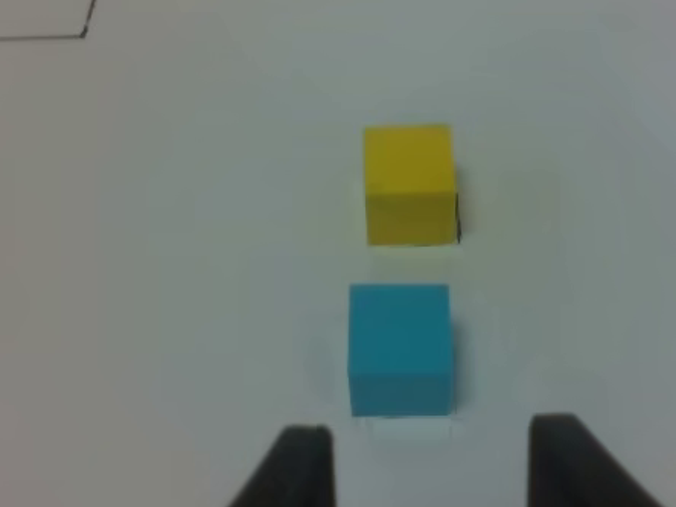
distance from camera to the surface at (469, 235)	44.3 centimetres
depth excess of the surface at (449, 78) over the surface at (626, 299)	8.7 centimetres
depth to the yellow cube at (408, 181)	41.1 centimetres
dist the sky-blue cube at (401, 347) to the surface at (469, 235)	9.9 centimetres
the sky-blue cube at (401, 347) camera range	36.4 centimetres
